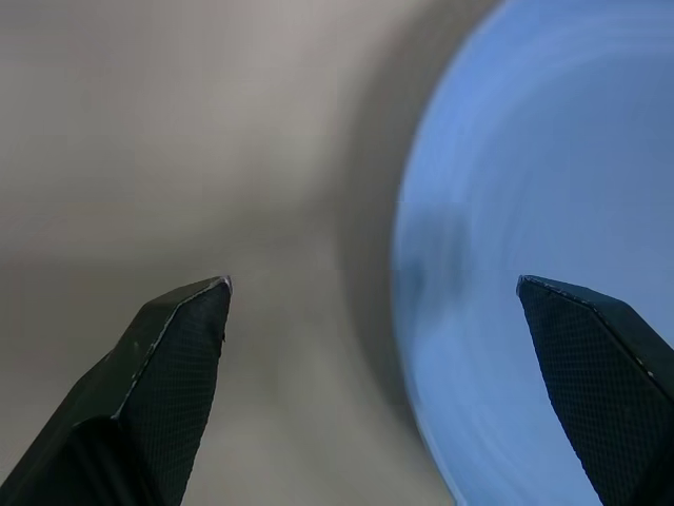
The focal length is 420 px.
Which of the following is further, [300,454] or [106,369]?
[300,454]

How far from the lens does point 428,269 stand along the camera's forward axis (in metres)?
0.116

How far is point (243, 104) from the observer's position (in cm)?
11.6

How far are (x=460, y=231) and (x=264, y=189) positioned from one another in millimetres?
57

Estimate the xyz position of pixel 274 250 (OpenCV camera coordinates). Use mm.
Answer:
(-17, -2, 114)

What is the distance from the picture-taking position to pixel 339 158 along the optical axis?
11.7cm

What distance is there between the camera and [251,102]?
0.116m

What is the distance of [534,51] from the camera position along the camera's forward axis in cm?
12.3

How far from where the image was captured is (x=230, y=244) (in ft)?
0.368

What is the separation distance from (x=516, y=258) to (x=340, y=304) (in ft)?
0.179

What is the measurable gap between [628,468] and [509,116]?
96 millimetres

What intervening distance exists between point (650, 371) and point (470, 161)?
0.243 feet

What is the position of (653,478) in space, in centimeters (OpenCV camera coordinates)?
(4.8, 3.3, 6.2)

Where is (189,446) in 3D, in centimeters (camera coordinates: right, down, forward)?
(-2.6, 3.4, 7.5)

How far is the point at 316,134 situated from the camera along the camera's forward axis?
11.7 cm

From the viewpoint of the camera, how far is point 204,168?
0.113 m

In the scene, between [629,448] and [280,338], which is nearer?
[629,448]

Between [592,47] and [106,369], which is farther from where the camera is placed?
[592,47]

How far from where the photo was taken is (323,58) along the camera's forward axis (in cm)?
12.0

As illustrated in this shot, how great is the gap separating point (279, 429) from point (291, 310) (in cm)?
3.1

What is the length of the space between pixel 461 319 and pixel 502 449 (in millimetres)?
38
